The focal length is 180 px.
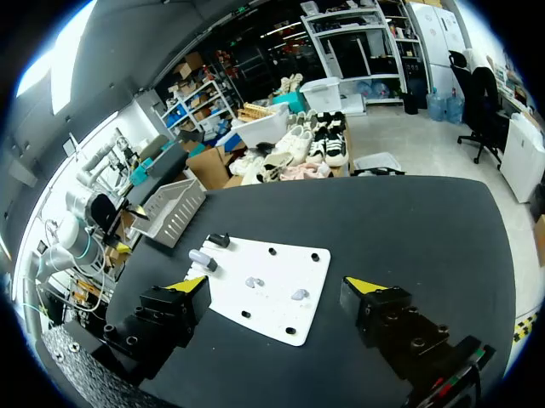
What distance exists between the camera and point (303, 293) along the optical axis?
8.65 inches

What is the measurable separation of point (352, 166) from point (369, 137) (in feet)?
2.866

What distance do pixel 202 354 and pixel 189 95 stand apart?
13.862ft

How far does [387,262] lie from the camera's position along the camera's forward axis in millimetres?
227

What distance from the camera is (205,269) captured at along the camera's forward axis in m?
0.359

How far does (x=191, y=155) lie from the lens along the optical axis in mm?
2832

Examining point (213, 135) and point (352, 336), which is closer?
point (352, 336)

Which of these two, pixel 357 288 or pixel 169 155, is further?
pixel 169 155

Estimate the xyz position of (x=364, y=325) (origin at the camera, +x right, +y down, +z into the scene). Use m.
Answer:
(0.041, 0.052, 0.064)

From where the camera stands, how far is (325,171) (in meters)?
0.694

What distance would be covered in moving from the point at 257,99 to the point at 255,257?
154.31 inches

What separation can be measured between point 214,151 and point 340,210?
148.5cm

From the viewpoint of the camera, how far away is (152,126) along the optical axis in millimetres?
3606

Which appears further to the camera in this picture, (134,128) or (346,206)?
(134,128)

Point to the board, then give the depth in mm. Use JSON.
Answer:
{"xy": [298, 263], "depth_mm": 284}

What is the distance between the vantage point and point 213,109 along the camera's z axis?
323.3cm

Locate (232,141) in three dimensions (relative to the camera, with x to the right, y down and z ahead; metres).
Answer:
(-0.562, -0.917, 2.107)

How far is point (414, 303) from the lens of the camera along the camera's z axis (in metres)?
0.169
